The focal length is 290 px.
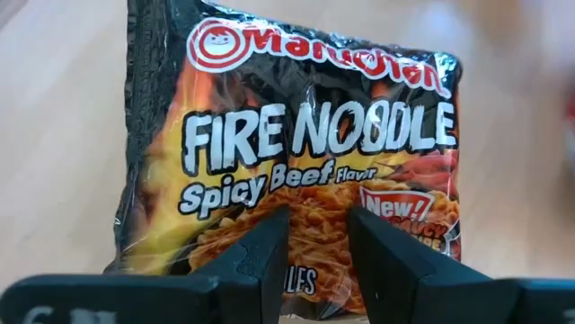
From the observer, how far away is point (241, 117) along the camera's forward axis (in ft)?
0.289

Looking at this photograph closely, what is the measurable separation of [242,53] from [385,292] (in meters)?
0.077

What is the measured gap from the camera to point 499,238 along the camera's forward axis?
0.456 feet

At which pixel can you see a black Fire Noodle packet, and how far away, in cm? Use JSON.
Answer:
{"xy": [296, 171], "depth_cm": 9.5}

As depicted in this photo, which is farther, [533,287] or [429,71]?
[429,71]

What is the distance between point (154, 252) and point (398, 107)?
9.1 centimetres

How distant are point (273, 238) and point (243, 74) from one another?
0.048 m

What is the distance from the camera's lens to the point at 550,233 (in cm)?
14.3

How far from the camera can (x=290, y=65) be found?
3.57 inches

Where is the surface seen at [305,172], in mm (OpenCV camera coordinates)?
(5, 2, 96)

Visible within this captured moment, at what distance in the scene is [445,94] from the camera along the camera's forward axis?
0.105m

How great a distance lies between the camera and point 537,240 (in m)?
0.141

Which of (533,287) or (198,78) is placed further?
(198,78)

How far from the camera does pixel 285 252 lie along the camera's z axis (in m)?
0.090

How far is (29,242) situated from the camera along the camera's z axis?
4.41 inches

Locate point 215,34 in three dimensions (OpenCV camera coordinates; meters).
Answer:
(-0.022, -0.039, 0.086)

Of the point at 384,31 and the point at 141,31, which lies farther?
the point at 384,31
